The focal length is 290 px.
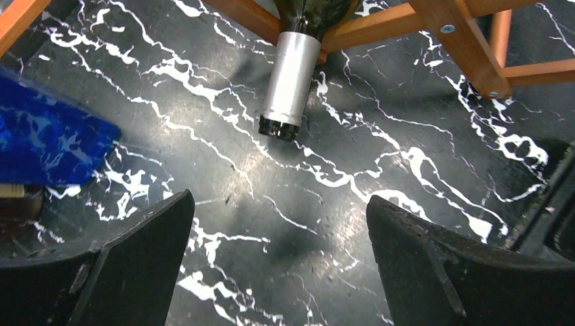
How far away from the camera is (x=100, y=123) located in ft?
0.729

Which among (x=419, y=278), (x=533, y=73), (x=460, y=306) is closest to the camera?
(x=460, y=306)

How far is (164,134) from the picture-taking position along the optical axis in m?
0.247

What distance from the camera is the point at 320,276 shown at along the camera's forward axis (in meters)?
0.235

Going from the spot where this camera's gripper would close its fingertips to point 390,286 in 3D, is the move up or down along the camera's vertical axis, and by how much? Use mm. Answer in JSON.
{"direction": "down", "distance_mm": 30}

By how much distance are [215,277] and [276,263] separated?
51 mm

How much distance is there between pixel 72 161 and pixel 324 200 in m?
0.195

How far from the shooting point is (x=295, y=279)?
0.235 meters

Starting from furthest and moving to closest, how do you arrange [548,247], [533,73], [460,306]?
[548,247] → [533,73] → [460,306]

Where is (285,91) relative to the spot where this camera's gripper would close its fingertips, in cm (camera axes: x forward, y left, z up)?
(3.9, -0.4, 6.5)

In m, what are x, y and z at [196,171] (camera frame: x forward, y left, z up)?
(0.244, 0.071, -0.005)

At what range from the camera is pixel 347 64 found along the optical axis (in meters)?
0.254

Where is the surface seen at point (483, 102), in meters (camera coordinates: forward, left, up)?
(0.251, -0.174, 0.054)

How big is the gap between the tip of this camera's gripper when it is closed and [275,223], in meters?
0.095

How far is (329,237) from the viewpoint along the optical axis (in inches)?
9.40

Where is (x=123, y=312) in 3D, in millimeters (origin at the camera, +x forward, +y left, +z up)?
(85, 47, -43)

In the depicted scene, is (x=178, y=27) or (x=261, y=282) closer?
(x=261, y=282)

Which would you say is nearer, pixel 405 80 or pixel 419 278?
pixel 419 278

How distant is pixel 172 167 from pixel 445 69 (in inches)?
9.81

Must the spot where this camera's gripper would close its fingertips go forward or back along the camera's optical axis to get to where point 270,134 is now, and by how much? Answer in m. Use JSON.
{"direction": "forward", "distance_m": 0.044}

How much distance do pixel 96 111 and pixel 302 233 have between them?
20.4 centimetres

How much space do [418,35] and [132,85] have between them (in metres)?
0.254

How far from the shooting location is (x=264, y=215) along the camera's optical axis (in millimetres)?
240

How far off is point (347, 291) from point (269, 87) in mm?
169

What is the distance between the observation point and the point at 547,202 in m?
0.242

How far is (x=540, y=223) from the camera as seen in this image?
240 millimetres

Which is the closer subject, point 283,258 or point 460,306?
point 460,306
